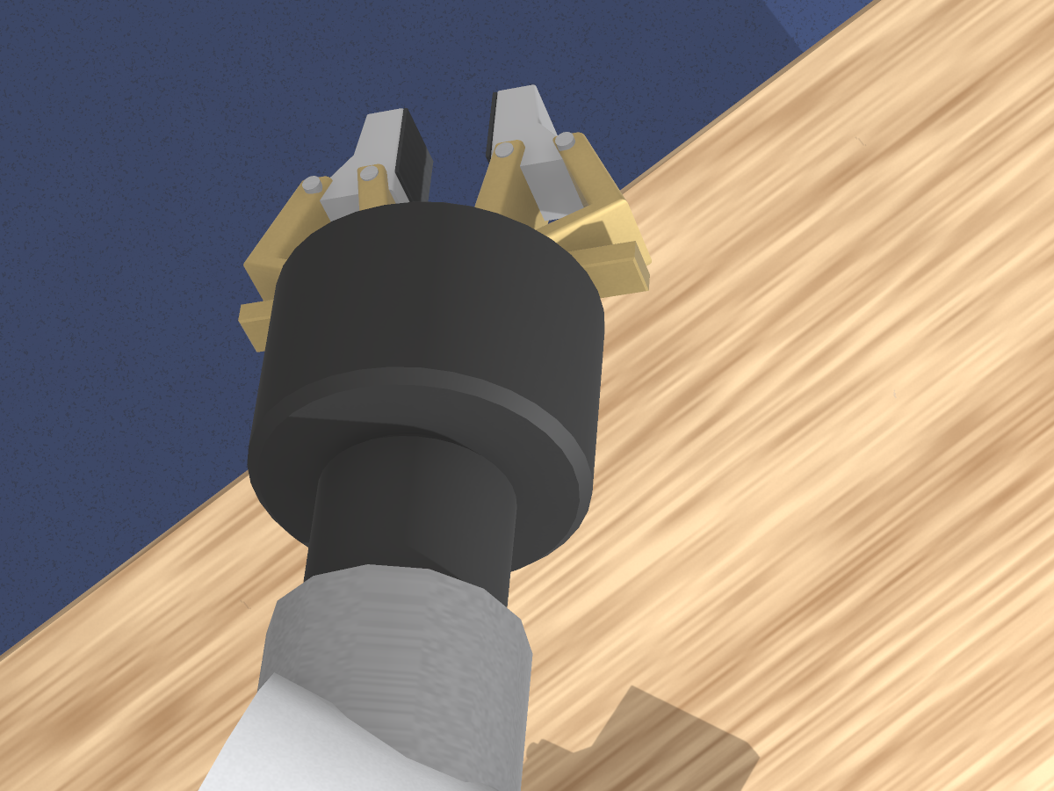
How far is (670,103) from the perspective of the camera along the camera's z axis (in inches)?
72.58

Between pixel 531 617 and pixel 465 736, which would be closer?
pixel 465 736

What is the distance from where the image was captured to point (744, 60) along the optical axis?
1846 mm

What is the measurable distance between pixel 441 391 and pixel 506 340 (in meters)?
0.02

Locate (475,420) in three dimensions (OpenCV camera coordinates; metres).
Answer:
(-0.011, 0.005, 0.650)

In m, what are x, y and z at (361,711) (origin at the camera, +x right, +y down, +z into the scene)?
(-0.033, 0.063, 0.599)

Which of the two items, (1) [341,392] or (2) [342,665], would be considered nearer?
(2) [342,665]

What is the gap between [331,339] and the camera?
653 mm

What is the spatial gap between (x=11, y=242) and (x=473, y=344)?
122.9 cm

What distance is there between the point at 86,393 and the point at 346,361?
3.951ft

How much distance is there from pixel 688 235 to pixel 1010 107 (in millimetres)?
129

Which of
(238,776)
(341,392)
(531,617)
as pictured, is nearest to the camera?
(238,776)

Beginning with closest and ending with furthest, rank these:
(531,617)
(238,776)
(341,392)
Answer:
(238,776), (341,392), (531,617)

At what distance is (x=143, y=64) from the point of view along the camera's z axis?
1845mm

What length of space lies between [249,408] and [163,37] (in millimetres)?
235

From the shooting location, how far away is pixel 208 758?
1.09 m

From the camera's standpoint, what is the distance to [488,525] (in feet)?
2.12

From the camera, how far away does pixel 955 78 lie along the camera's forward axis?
1.11 metres

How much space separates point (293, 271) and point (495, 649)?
0.365 feet

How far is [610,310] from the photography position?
3.624 feet

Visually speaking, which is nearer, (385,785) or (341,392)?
(385,785)

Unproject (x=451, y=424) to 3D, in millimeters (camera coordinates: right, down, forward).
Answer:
(-16, 6, 651)

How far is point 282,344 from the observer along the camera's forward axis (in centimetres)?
66.7
